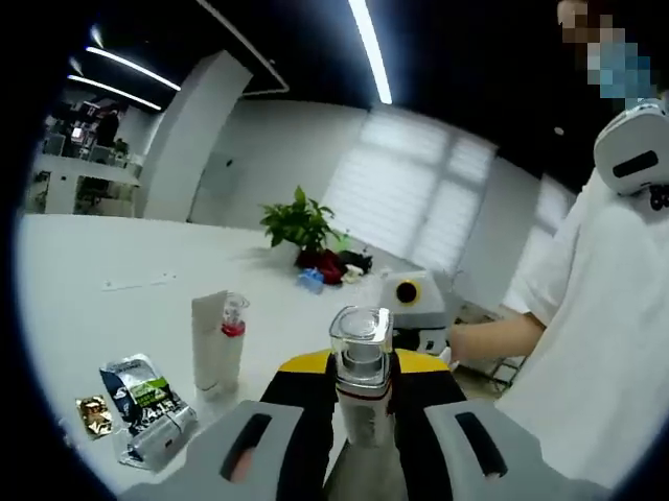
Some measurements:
Determine whether pixel (182, 212) is positioned farther from the camera than pixel (226, 209). Answer in JSON.
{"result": false}

How far from pixel (179, 196) is pixel (362, 295), in metres? Answer in JSON.
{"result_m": 2.70}

What depth does the camera see pixel (254, 176) at, in metres? Answer in JSON.
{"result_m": 2.59}

